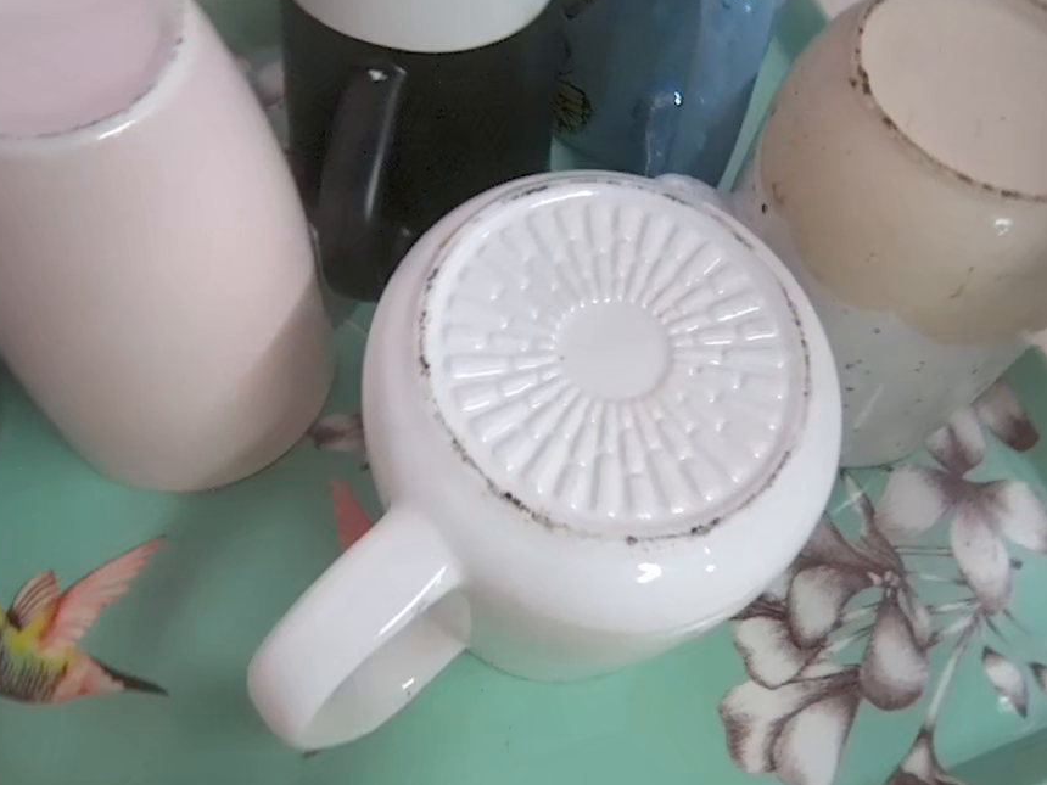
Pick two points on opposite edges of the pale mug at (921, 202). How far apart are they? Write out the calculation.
True size ≈ 8.1 cm
Edges: (791, 70), (1044, 327)
Size in pixels = √((1044 − 791)² + (327 − 70)²) = 361 px
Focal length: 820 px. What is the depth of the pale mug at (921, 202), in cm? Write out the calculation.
Depth = focal length × true size ÷ size in pixels = 820 × 8.1 ÷ 361 = 18.4 cm
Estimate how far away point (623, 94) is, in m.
0.262
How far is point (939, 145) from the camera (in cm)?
17.2
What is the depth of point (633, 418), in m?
0.144
